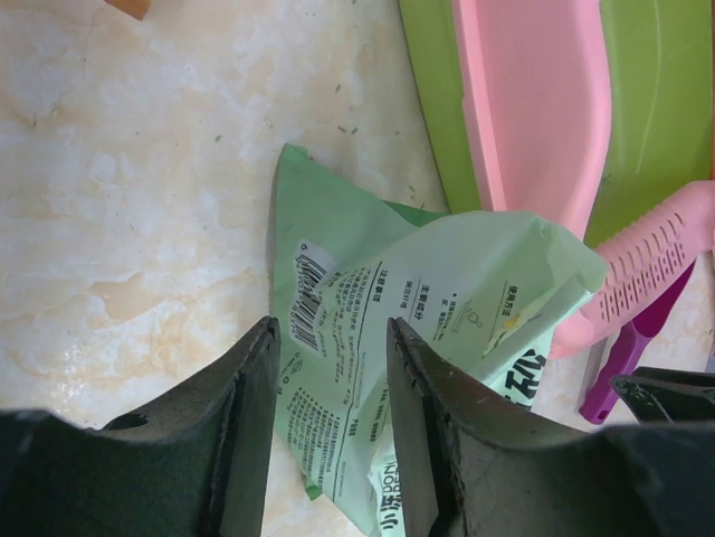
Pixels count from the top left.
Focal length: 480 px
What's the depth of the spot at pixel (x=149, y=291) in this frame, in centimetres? Roughly 30.0 centimetres
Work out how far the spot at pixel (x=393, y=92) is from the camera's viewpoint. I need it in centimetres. Roughly 36.7 centimetres
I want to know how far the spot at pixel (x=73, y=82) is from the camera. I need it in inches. Roughly 10.2 inches
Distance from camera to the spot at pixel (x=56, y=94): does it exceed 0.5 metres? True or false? False
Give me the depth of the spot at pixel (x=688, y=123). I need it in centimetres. Roughly 44.2 centimetres
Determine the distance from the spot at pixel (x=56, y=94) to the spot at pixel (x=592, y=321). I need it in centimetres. Roughly 39.8 centimetres
